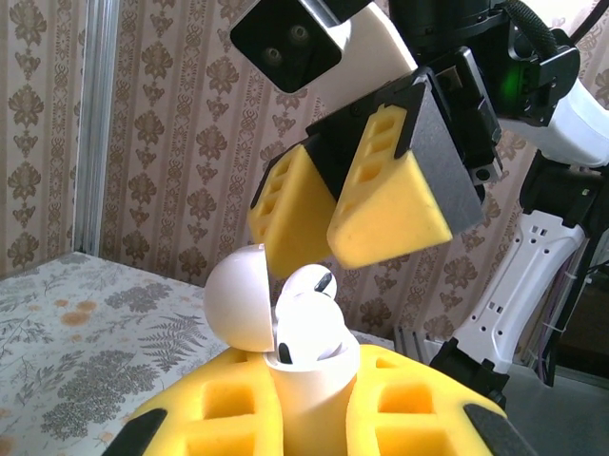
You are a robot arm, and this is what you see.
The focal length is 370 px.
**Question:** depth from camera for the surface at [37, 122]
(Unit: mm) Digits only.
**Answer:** 668

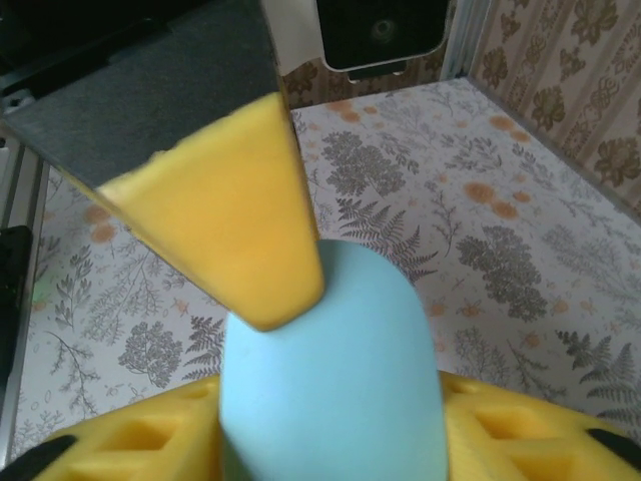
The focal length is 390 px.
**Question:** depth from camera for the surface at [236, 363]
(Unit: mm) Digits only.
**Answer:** 74

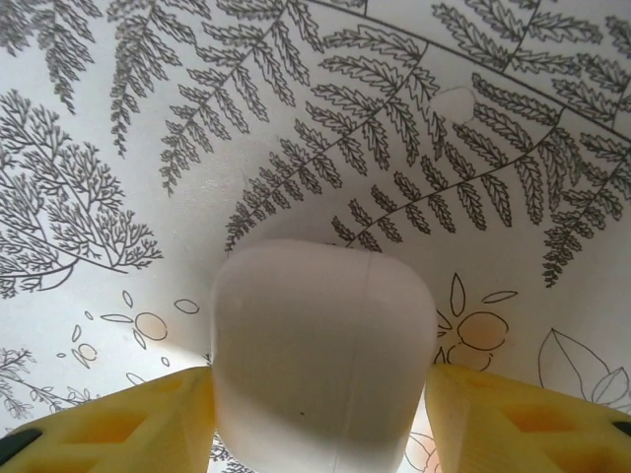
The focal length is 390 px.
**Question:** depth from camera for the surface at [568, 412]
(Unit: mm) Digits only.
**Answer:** 66

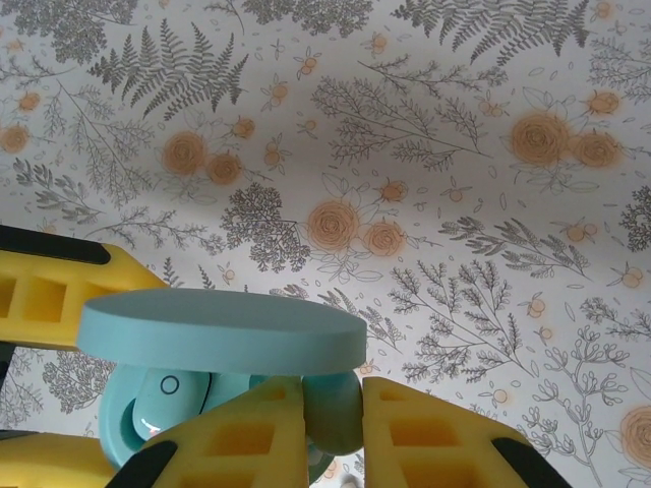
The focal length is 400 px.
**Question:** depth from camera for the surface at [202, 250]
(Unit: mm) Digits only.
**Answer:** 327

